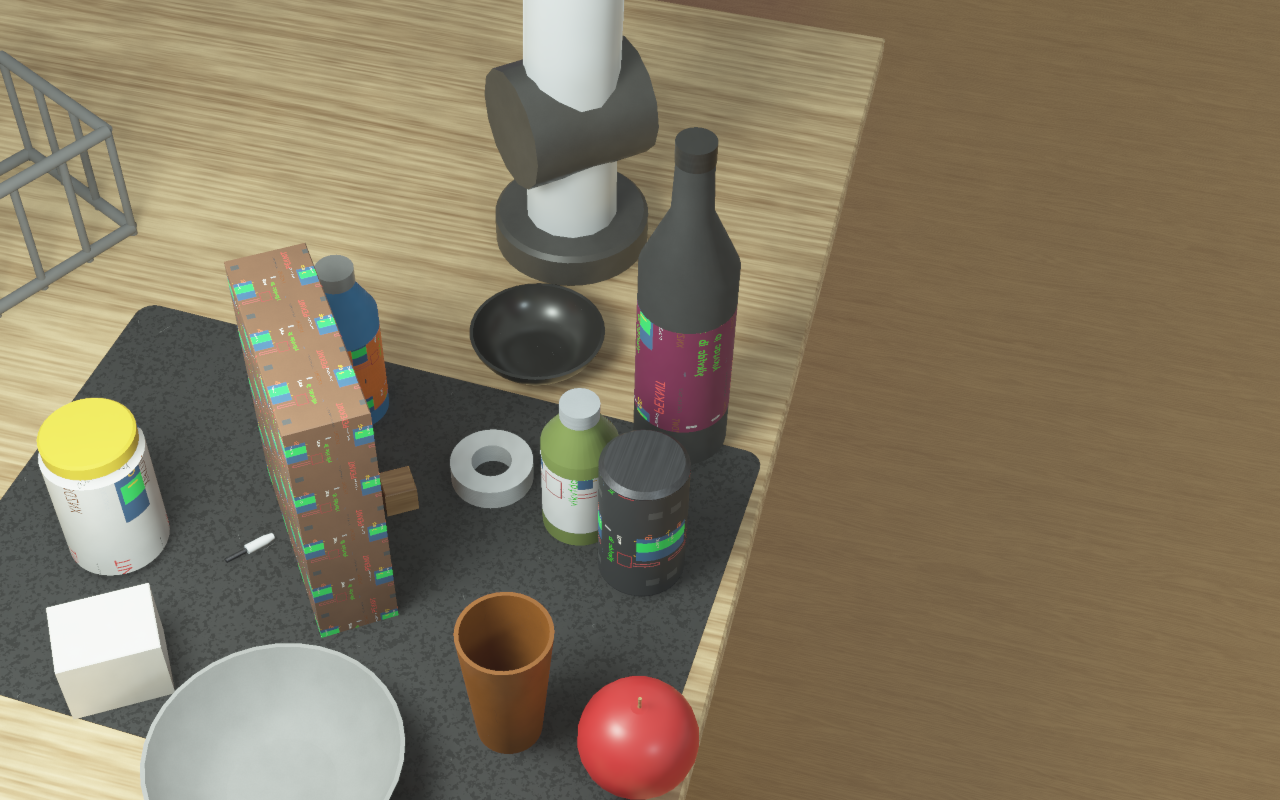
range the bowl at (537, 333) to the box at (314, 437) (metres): 0.4
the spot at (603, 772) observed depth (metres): 1.1
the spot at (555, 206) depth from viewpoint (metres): 1.5
